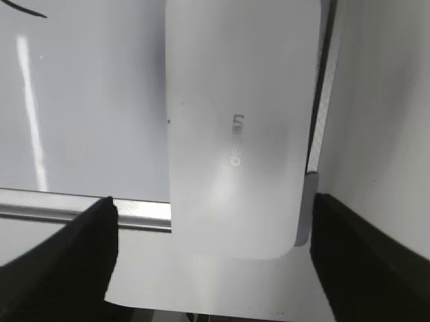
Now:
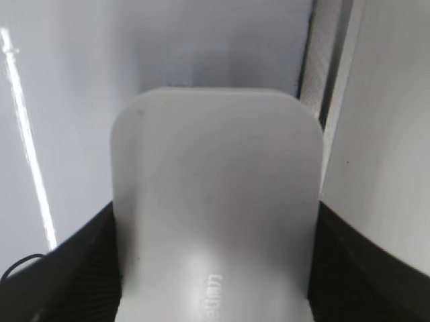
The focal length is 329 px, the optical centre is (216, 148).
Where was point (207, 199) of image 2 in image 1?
out of view
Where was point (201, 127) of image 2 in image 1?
out of view
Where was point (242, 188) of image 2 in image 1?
out of view
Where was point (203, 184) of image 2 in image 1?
out of view
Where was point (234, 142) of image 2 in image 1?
out of view
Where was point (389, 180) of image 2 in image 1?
out of view
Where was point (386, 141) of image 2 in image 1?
out of view
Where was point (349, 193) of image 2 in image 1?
out of view
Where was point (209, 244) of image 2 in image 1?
out of view
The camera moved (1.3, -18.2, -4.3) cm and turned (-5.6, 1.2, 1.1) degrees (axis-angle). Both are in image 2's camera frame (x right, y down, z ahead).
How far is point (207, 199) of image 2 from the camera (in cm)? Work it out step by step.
In image 1: out of view, so can't triangulate
Depth ≈ 10.4 cm
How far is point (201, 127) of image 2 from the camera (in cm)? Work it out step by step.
In image 1: out of view, so can't triangulate
Depth ≈ 10.0 cm
